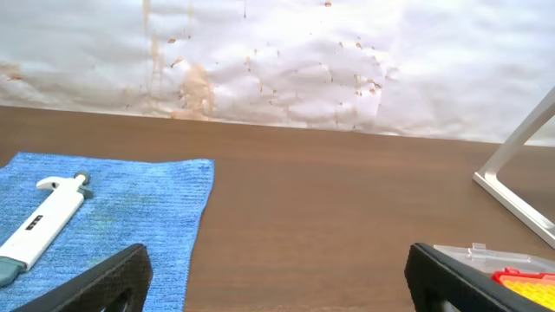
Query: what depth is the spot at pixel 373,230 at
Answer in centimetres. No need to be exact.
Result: 36
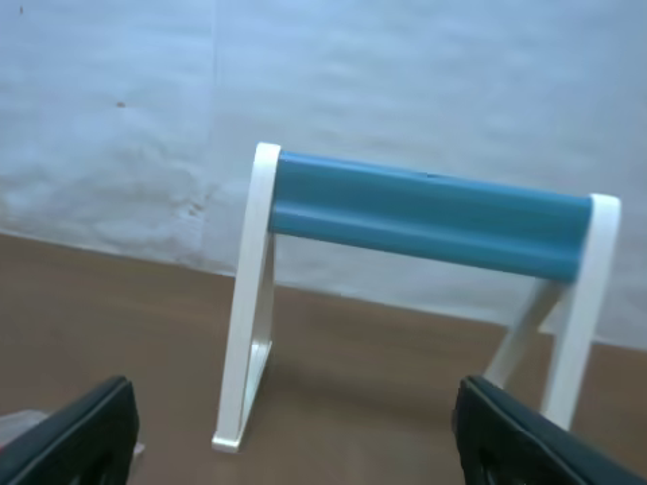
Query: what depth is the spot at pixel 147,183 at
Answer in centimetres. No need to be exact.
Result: 68
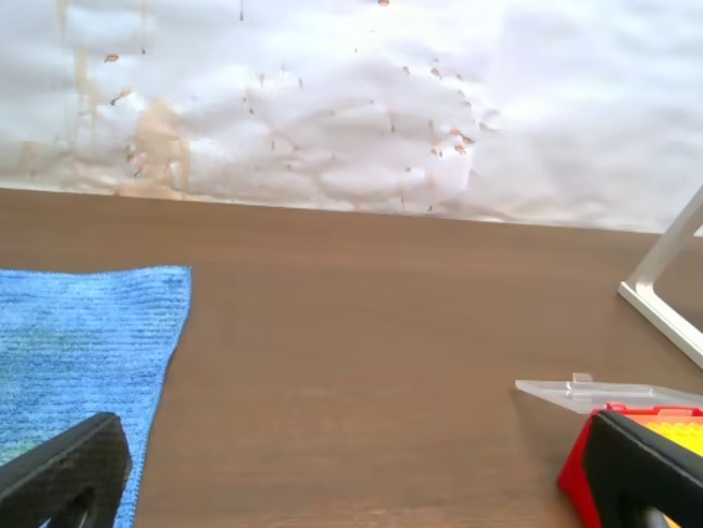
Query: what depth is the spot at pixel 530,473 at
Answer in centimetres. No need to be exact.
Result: 30
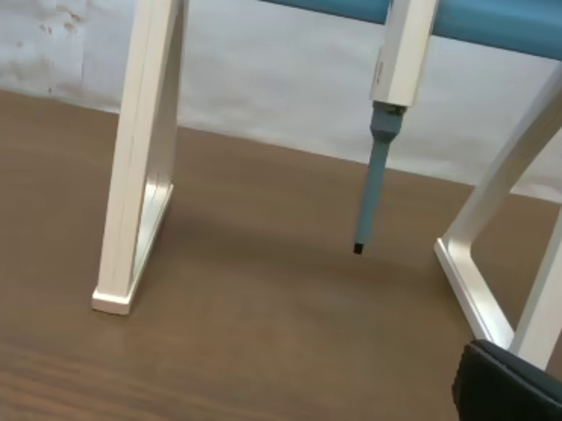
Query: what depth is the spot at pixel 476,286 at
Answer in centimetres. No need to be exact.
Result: 43
